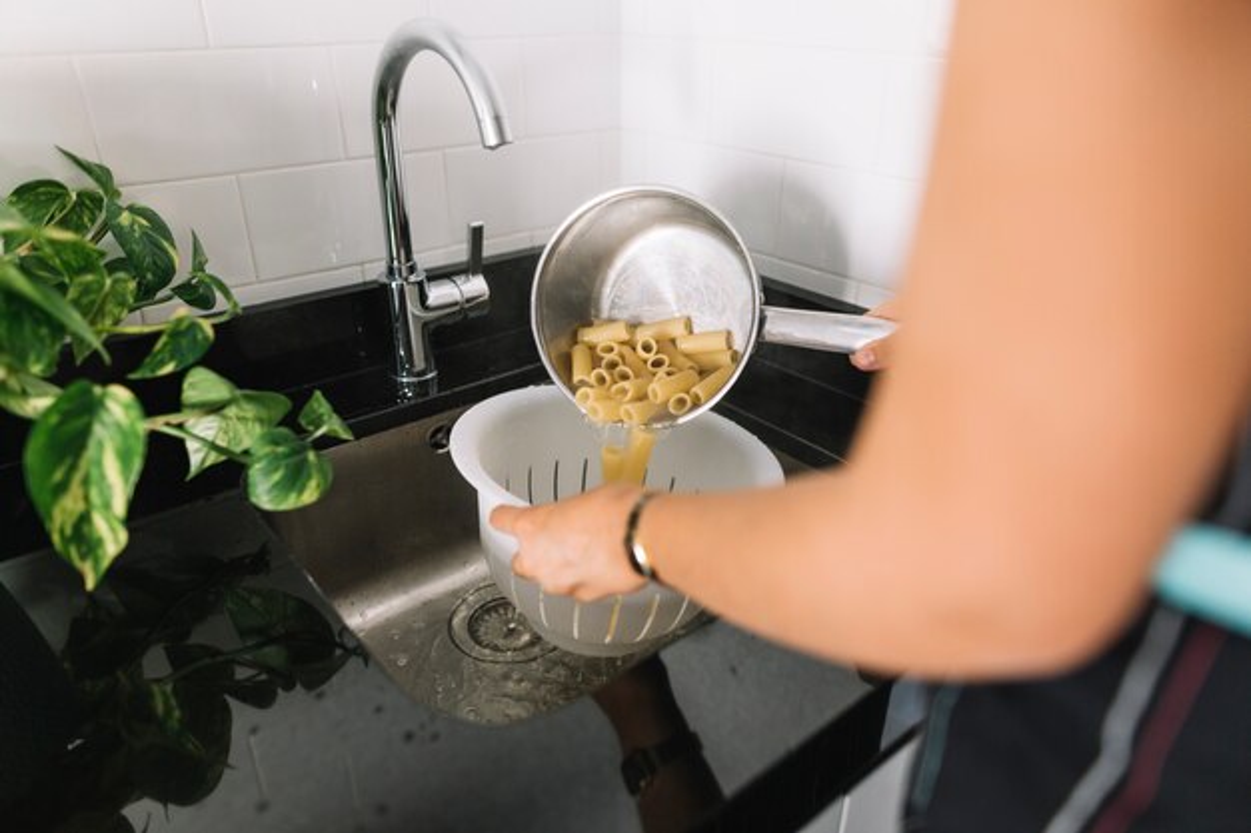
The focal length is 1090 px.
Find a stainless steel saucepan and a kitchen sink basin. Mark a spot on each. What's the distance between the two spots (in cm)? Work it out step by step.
Stainless steel saucepan: at (666, 282), depth ~ 83.4 cm
Kitchen sink basin: at (430, 584), depth ~ 91.3 cm
Difference in the image plane ~ 31.0 cm
Depth difference = 91.3 - 83.4 = 7.9 cm
Total distance = sqrt(difference in the image plane**2 + depth difference**2) = sqrt(31.0**2 + 7.9**2) = 32.0 cm
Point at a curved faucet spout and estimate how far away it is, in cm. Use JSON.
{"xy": [394, 208], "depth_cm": 84.0}
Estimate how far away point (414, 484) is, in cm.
92.8
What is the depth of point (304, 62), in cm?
85.9
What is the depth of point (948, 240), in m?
0.42
